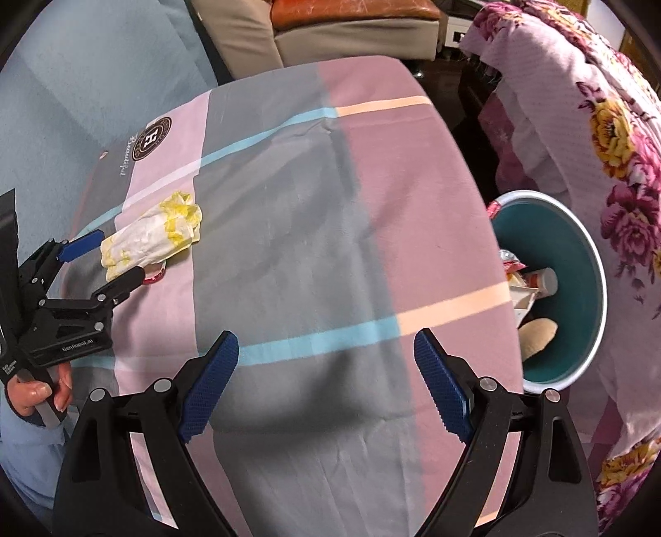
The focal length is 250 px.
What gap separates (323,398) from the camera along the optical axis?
15.9 cm

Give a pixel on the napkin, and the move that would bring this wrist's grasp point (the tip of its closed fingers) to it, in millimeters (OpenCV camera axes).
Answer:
(153,236), offset (-146, -62, 46)

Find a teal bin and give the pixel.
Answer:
[595, 264]

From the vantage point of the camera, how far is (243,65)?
750 millimetres

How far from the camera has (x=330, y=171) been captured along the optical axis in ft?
0.675

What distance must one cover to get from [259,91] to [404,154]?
0.678ft

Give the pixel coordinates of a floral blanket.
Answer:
[611,136]

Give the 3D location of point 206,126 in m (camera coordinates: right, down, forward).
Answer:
(-0.150, -0.175, 0.257)

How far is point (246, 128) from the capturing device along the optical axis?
0.792 ft

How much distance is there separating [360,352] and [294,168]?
0.161 m

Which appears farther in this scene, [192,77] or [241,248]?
[192,77]

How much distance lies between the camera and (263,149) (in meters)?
0.224

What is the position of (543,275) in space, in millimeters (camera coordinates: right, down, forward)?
(321, 13, 276)

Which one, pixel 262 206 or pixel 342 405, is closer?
pixel 342 405

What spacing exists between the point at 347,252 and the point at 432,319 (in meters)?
0.078

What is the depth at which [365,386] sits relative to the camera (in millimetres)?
157

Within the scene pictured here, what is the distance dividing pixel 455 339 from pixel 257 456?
173 mm

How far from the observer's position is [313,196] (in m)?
0.201

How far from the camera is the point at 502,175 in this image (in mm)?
469

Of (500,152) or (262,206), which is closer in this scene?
(262,206)
